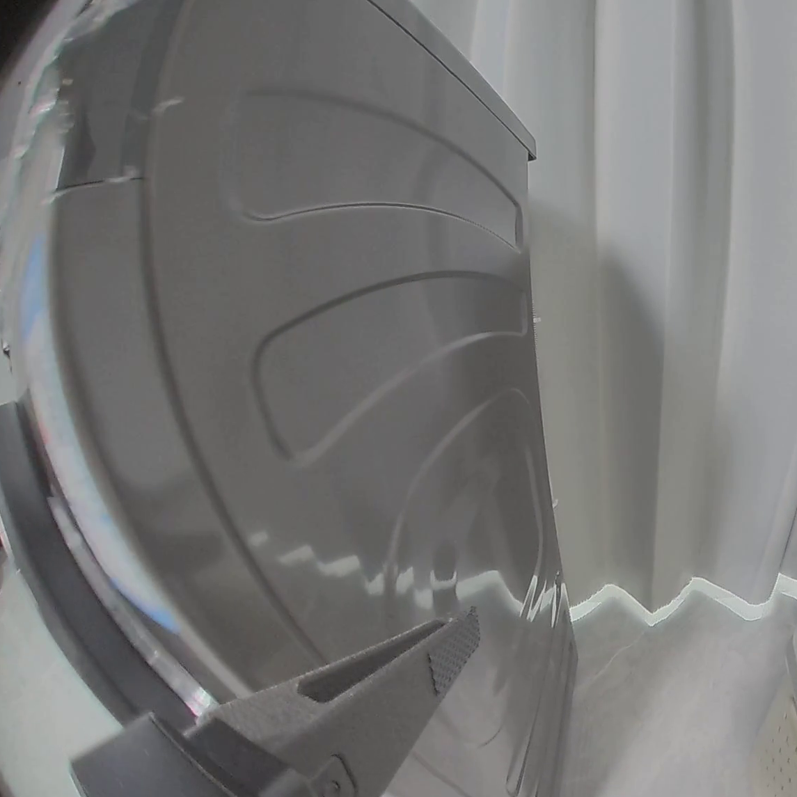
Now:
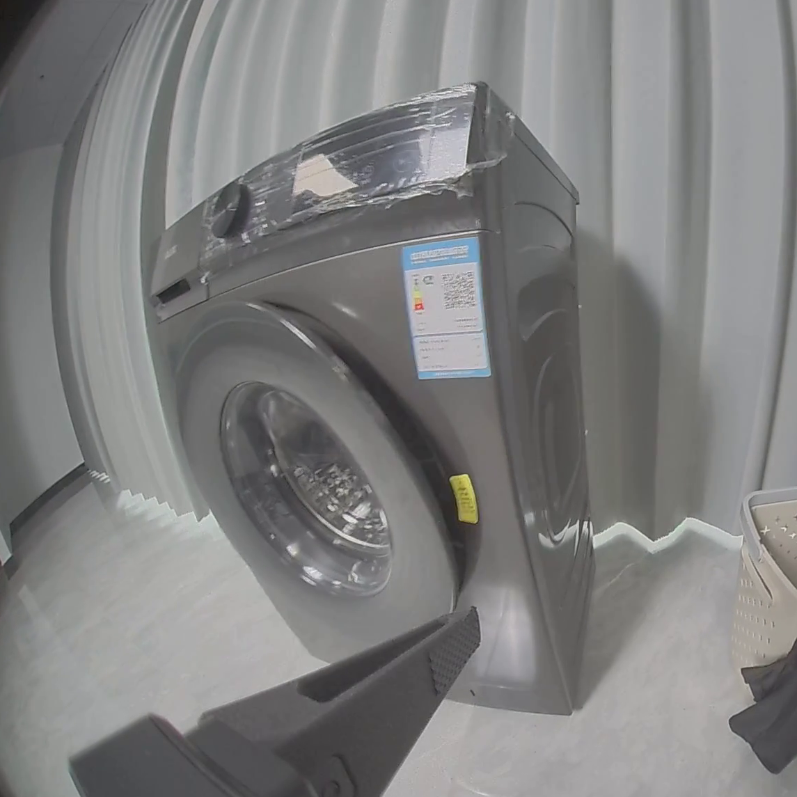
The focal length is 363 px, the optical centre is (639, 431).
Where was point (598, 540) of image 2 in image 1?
[581, 611]
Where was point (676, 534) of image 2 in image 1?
[680, 600]
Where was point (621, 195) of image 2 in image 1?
[605, 157]
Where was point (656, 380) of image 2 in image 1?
[655, 419]
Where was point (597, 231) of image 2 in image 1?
[571, 214]
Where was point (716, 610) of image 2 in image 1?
[732, 714]
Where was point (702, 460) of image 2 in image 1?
[715, 513]
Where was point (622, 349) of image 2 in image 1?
[608, 374]
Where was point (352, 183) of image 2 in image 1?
out of view
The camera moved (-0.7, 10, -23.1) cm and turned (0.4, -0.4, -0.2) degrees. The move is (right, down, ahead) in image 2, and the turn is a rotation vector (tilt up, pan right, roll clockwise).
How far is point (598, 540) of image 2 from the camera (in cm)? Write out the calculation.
Same point in image 1: (581, 611)
Lens distortion: too large to triangulate
Estimated depth ≈ 96.0 cm
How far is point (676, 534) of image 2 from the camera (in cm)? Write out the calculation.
Same point in image 1: (680, 600)
Lens distortion: too large to triangulate
Estimated depth ≈ 100.0 cm
